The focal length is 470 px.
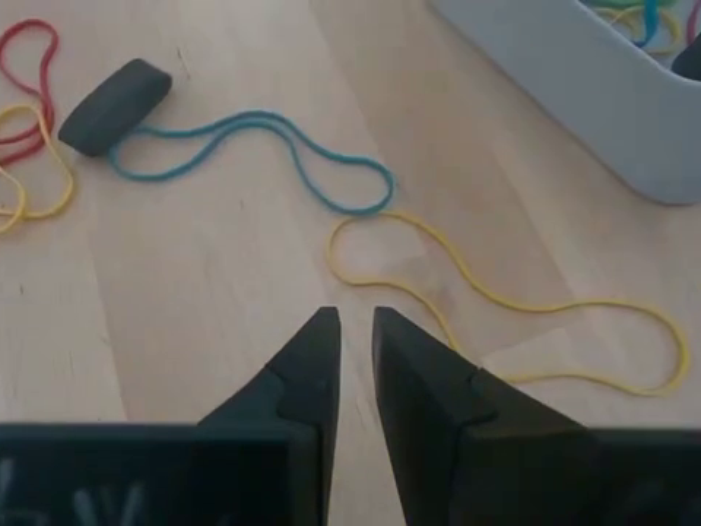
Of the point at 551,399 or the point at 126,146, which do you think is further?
the point at 126,146

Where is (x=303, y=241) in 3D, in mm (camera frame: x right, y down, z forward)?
(-21, -9, 208)

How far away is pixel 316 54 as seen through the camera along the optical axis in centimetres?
24.5

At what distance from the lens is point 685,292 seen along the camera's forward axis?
204mm

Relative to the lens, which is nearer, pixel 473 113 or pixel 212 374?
pixel 212 374

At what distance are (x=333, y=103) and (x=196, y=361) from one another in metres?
0.139

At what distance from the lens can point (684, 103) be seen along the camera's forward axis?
0.171m

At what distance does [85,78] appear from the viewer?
0.238 metres

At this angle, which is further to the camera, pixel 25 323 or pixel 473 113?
pixel 473 113

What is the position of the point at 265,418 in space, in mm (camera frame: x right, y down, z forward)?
(-11, 20, 60)

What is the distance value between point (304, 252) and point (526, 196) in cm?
10.2

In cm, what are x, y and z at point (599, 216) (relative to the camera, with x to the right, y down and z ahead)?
(10.7, -2.0, 21.6)

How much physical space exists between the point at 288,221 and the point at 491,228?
0.089 metres

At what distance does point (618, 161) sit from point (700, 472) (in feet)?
0.679

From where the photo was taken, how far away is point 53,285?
0.650 ft

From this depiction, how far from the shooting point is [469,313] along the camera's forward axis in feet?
0.653

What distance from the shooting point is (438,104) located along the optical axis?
236 millimetres

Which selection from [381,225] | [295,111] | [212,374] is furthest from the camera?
[295,111]

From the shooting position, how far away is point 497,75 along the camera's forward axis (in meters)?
0.242

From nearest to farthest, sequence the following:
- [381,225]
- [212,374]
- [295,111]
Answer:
[212,374] < [381,225] < [295,111]

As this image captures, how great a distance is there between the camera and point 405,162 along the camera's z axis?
224 mm

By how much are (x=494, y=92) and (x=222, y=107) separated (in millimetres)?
134

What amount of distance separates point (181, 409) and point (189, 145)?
0.124 metres
